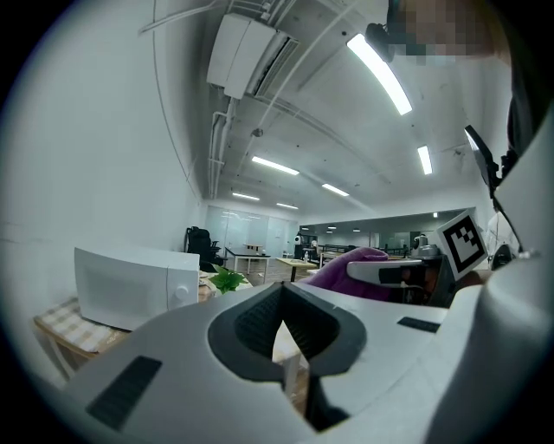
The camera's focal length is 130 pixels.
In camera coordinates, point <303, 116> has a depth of 1.985 m.
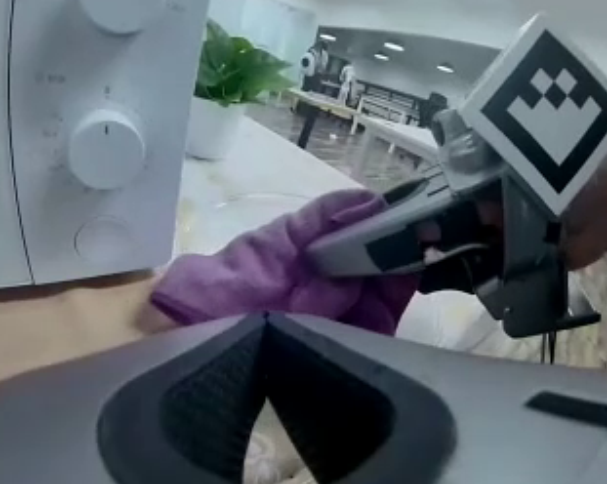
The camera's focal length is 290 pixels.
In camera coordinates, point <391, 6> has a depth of 3.948 m.
